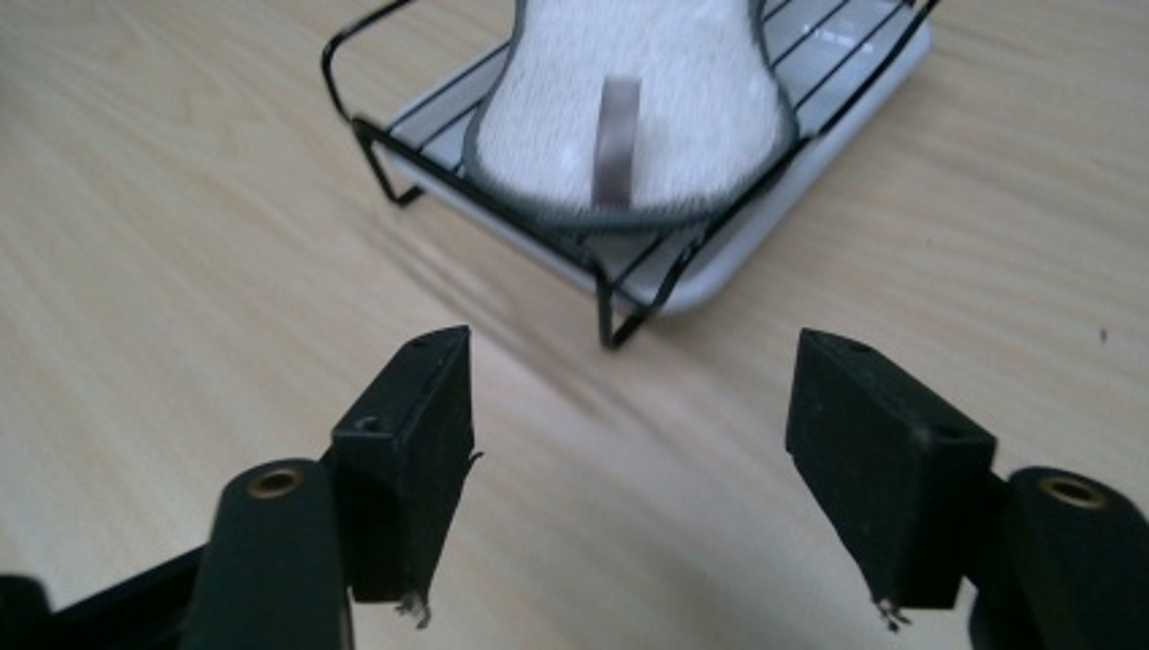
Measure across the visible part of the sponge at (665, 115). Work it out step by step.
Real size ≈ 9.3 cm
Endpoints: (478, 115), (792, 115)
Size in the image = 792 − 478 = 314 px
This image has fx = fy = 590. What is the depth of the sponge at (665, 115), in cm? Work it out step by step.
Depth = focal length × real size / size in the image = 590 × 9.3 / 314 = 17.5 cm
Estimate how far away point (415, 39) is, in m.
0.291
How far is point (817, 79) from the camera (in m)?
0.233
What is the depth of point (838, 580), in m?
0.143
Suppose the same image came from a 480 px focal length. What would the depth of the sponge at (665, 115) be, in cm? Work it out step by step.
Depth = focal length × real size / size in the image = 480 × 9.3 / 314 = 14.2 cm
